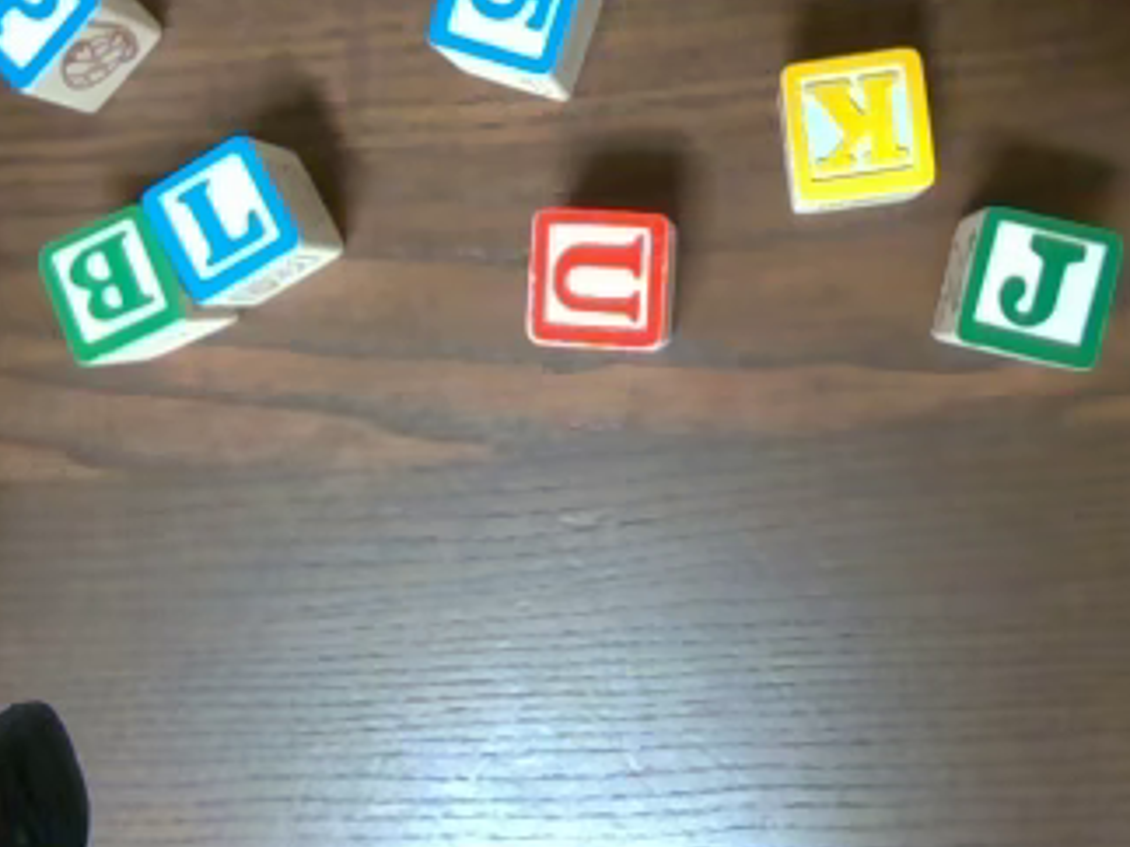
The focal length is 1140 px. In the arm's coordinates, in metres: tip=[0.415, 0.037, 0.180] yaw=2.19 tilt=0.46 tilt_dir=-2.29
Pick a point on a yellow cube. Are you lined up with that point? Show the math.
Yellow cube: at (855, 96)
Going straight down, the gripper lands at: (705, 507)
Offset right in the image ≈ 0.032 m
Offset up in the image ≈ 0.094 m
Image right, in the arm's axes = (cos(yaw), sin(yaw)) = (cos(2.19), sin(2.19)) = (-0.580, 0.814)
Image up, in the arm's axes = (-sin(yaw), cos(yaw)) = (-0.814, -0.580)
Move = offset right × image right + offset up × image up = 0.032 × (-0.580, 0.814) + 0.094 × (-0.814, -0.580) = (-0.095, -0.028) m
Target = tip + move = (0.415, 0.037) + (-0.095, -0.028) = (0.320, 0.009) m
Distance to move = √((-0.095)² + (-0.028)²) = 0.099 m
Lined up (within 0.02 m)? 0.099 ≥ 0.02, so no
